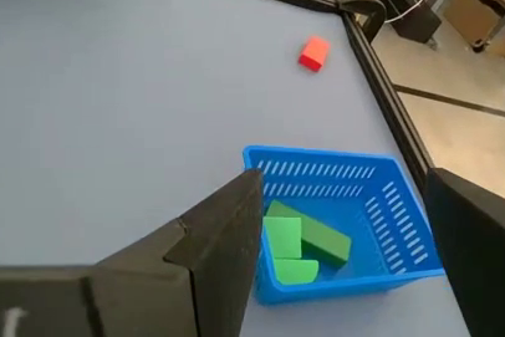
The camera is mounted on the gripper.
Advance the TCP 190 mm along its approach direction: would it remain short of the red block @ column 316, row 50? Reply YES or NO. YES
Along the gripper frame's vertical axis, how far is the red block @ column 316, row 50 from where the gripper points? 51 mm down
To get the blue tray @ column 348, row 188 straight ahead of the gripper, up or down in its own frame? down
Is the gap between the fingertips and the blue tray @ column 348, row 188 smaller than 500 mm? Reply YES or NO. YES
